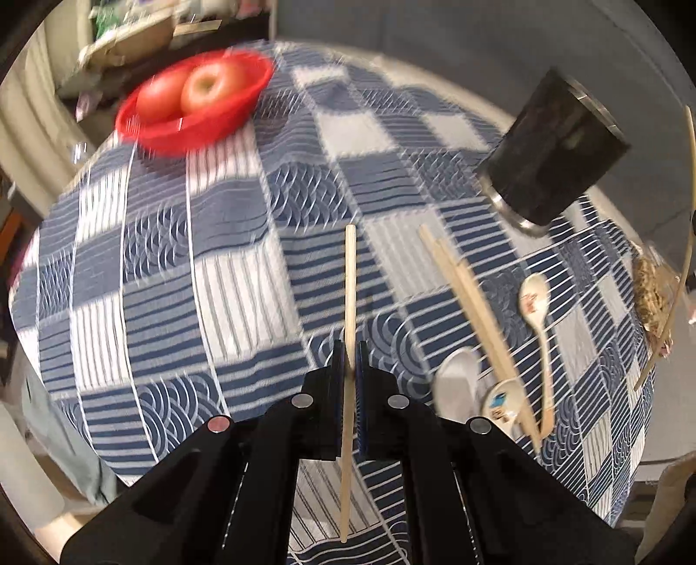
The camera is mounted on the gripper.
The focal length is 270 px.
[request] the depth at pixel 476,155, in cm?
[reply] 27.6 cm
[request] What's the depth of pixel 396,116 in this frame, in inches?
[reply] 11.0 in
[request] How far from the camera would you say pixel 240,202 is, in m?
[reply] 0.203 m
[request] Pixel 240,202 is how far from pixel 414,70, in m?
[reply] 0.400 m
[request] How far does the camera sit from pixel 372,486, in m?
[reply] 0.142 m
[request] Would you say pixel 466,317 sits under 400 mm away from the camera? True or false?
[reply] true
